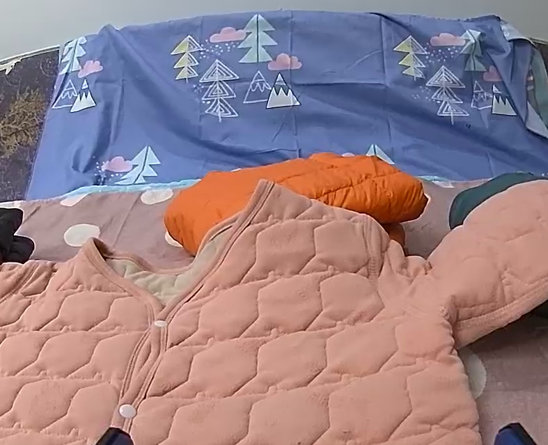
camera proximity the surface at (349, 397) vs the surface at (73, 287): the surface at (349, 397)
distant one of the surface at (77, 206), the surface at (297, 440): the surface at (77, 206)
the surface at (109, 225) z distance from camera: 782 mm
